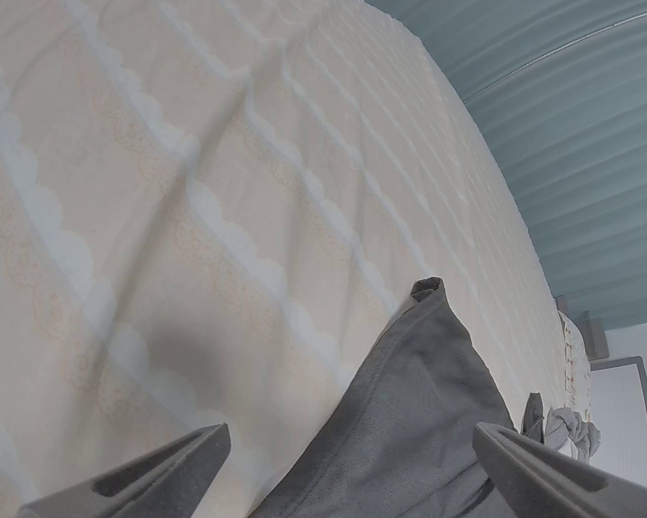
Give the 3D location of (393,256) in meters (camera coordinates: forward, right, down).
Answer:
(0.230, 0.061, -0.003)

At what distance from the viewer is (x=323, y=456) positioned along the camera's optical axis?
0.122m

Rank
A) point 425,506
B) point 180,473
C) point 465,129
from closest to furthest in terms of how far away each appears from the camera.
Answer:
point 180,473, point 425,506, point 465,129

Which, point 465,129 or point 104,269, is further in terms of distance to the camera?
point 465,129

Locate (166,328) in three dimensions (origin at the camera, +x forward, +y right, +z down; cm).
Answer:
(10.9, -7.2, 2.9)

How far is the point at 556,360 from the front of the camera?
73.2cm

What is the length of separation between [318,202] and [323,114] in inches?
4.17

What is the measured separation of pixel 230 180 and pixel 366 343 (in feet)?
0.451

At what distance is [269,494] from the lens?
0.102 metres

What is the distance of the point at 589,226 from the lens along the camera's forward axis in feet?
3.395

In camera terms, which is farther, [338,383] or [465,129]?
[465,129]

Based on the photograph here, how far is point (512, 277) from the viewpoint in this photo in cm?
51.7

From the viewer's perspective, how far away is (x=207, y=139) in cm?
14.8

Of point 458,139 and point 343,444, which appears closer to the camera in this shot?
point 343,444

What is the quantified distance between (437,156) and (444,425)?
0.391 metres

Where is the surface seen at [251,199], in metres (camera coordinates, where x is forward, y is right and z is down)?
(0.159, -0.043, -0.036)

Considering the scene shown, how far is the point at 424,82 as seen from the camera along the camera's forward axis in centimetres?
58.0

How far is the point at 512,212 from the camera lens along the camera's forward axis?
2.707ft

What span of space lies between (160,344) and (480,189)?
648 millimetres

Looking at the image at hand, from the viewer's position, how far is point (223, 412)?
0.109 meters

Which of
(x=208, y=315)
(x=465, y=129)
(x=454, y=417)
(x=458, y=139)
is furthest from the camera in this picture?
(x=465, y=129)

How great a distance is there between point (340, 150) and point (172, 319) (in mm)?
193

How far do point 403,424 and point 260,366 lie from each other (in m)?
0.118
